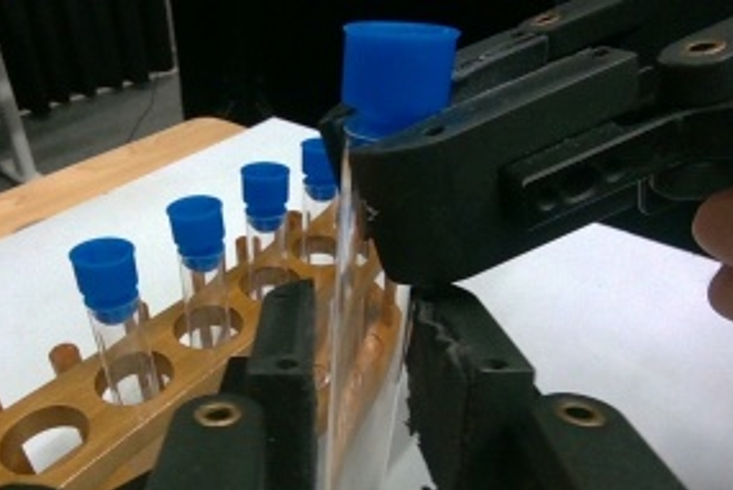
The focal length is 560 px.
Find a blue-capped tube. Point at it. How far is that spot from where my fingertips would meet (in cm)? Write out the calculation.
Where the fingertips would meet: pixel (360, 345), depth ≈ 11.4 cm
Blue-capped tube: pixel (198, 227), depth ≈ 16.1 cm
Ahead = object depth − fingertip depth = 16.1 − 11.4 = 4.7 cm
Right of the fingertips ≈ -4.3 cm
Down from the fingertips ≈ -3.1 cm
Distance = √(ahead² + right² + down²) = √(4.7² + (-4.3)² + (-3.1)²) = 7.1 cm
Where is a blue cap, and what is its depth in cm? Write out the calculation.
Pixel: (398, 52)
Edge pixels: (345, 77), (450, 82)
Size in the image = √((450 − 345)² + (82 − 77)²) = 105 px
Real size ≈ 1.6 cm
Distance = focal length × real size ÷ size in the image = 560 × 1.6 ÷ 105 = 8.5 cm
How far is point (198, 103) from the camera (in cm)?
147.1
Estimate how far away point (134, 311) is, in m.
0.15
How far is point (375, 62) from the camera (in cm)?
8.0
